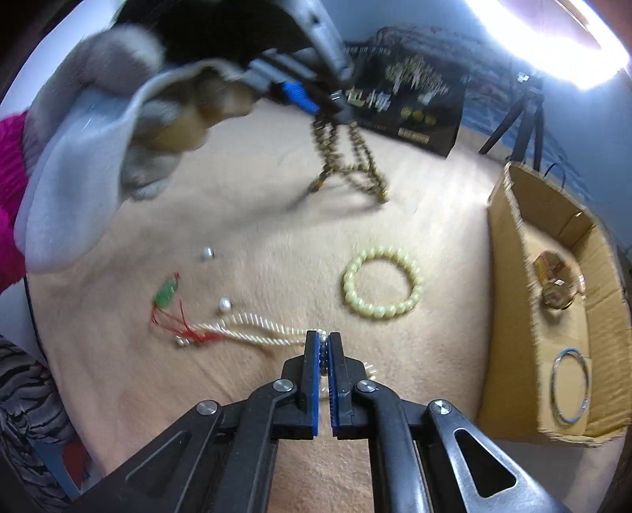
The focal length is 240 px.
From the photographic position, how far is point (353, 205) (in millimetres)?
225

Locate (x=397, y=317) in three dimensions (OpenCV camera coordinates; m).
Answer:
(0.055, 0.030, 0.161)

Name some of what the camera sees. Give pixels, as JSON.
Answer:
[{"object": "pale twisted cord", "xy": [264, 340]}, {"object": "pale green bead bracelet", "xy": [382, 285]}]

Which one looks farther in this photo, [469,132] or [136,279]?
[469,132]

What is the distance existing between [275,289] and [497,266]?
187mm

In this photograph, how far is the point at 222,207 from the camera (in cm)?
23.1

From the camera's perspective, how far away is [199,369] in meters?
0.144

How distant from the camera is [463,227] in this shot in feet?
0.690

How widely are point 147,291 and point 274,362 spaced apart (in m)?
0.136

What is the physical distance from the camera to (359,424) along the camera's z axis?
0.203 feet

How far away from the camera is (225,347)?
153mm

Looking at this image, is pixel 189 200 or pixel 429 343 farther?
pixel 189 200

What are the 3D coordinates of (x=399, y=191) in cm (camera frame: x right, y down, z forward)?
(8.6, -8.9, 24.0)

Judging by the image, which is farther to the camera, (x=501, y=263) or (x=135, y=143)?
(x=501, y=263)

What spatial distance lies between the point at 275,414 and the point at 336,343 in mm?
47

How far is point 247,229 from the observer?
0.212m

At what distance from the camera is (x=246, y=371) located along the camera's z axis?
0.144m

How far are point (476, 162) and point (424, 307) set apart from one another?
0.982 ft
